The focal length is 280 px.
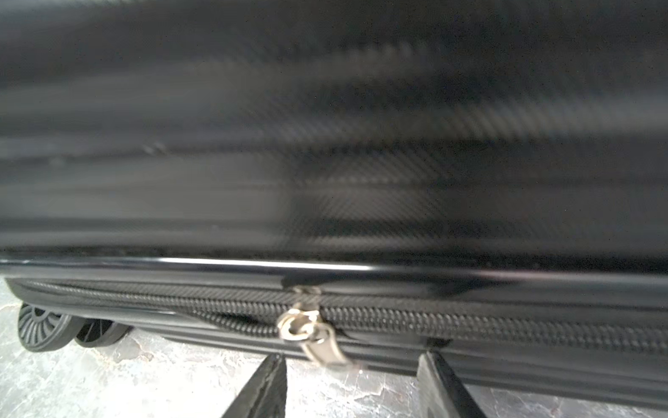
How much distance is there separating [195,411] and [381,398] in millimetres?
116

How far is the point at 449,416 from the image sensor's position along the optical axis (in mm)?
70

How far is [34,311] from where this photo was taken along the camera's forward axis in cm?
17.9

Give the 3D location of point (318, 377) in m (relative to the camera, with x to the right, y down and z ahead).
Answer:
(-0.009, 0.096, 0.174)

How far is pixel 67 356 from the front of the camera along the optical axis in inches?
8.94

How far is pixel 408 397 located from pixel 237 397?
117mm

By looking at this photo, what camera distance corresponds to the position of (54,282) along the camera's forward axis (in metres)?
0.126

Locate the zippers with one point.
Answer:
[525, 324]

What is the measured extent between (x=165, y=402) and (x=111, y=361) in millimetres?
61

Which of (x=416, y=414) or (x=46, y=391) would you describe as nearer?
(x=416, y=414)

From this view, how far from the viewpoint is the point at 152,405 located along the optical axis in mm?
190

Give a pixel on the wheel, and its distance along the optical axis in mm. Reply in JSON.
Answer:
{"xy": [45, 328], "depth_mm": 175}

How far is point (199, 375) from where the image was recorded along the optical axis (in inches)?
7.63

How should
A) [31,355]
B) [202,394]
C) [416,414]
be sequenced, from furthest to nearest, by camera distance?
1. [31,355]
2. [202,394]
3. [416,414]

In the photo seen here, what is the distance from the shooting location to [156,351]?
21.2 cm

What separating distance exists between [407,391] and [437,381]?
90 millimetres

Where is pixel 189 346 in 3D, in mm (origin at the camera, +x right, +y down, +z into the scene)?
(-101, 91, 208)

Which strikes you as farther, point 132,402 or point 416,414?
point 132,402

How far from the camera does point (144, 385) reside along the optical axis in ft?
0.653
